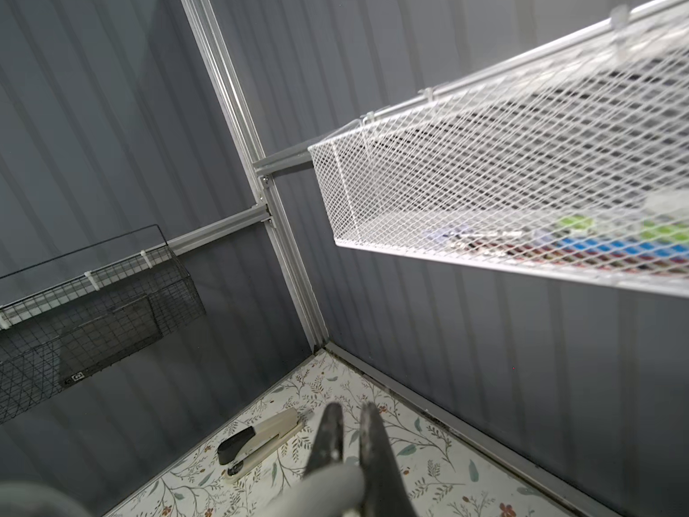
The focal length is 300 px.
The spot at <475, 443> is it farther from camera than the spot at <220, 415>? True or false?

False.

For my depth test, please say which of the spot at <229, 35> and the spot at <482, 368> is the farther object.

The spot at <229, 35>.

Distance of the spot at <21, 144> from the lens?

512 millimeters.

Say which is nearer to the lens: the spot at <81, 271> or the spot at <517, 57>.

The spot at <517, 57>.

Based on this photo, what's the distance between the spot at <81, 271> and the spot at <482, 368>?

705 millimeters.

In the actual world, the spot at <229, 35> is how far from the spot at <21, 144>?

402 millimeters.

